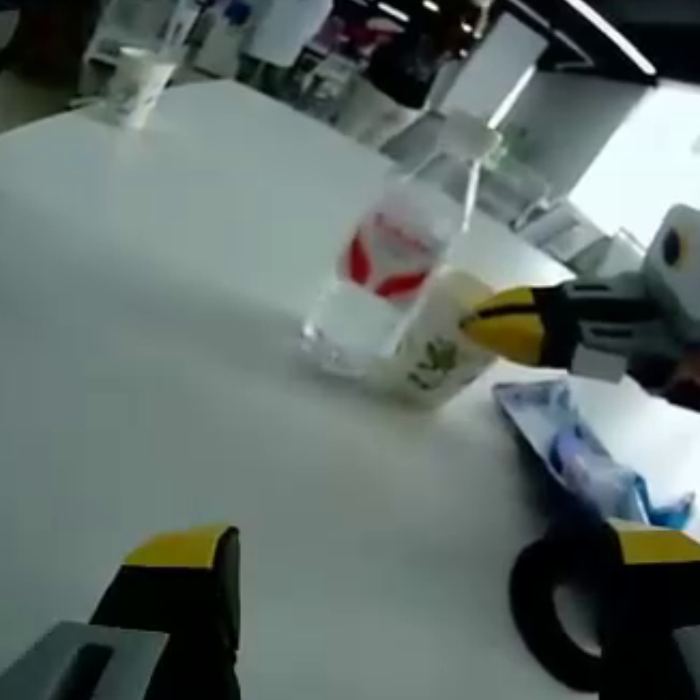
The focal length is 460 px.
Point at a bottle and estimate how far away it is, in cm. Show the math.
Position in the image: (396, 248)
Endpoints: (360, 221), (438, 267)
Apparent size = sqrt((438 - 360)**2 + (267 - 221)**2) = 91 px
True size ~ 5.1 cm
Depth = focal length * true size / apparent size = 460 * 5.1 / 91 = 25.8 cm
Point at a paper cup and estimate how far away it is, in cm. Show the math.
Position in the image: (434, 361)
Endpoints: (416, 403), (482, 282)
Apparent size = sqrt((482 - 416)**2 + (403 - 282)**2) = 138 px
True size ~ 9.6 cm
Depth = focal length * true size / apparent size = 460 * 9.6 / 138 = 32.0 cm
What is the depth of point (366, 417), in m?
0.275
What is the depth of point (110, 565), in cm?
12.4
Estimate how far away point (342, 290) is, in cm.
26.4
